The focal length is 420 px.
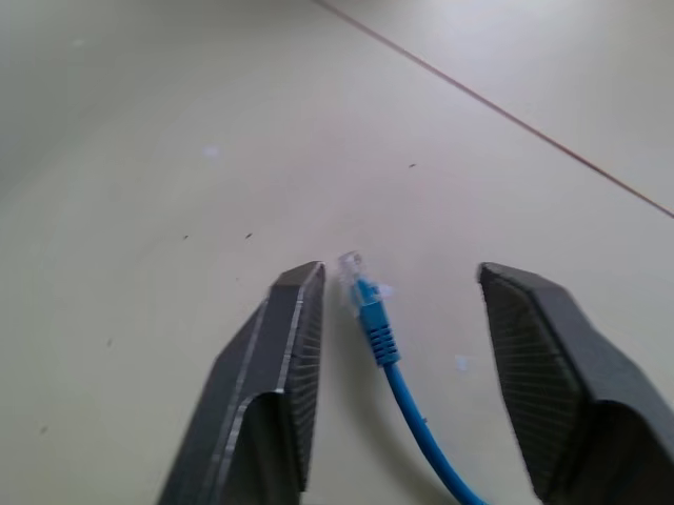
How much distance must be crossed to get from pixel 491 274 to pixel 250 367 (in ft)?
0.193

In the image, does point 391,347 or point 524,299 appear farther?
point 391,347

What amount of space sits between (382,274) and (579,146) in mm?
125

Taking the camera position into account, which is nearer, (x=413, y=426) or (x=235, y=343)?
(x=235, y=343)

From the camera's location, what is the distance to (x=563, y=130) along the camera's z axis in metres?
0.199

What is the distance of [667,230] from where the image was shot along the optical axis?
17.8cm

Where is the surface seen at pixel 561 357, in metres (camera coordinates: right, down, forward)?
(0.035, 0.016, 0.063)

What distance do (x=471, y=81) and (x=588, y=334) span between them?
0.178 m

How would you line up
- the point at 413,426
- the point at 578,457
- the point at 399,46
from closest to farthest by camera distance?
1. the point at 578,457
2. the point at 413,426
3. the point at 399,46

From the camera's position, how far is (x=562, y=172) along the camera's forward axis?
0.619ft

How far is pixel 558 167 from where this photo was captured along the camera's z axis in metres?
0.189

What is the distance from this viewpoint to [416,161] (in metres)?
0.184

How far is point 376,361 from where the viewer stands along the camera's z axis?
0.126m

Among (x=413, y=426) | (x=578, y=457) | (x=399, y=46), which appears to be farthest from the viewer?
(x=399, y=46)

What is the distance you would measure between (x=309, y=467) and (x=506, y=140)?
17.5 cm

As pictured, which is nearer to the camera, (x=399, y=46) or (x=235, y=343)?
(x=235, y=343)

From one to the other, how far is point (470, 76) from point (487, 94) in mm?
14

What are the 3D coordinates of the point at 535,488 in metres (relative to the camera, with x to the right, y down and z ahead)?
(0.035, 0.041, 0.071)

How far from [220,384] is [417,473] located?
3.21 inches

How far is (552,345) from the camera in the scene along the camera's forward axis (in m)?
0.065

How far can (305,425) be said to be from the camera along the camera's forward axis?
2.73 inches

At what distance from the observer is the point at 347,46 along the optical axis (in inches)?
8.49

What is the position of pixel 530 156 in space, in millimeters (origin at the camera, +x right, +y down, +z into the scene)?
(92, -44, 191)
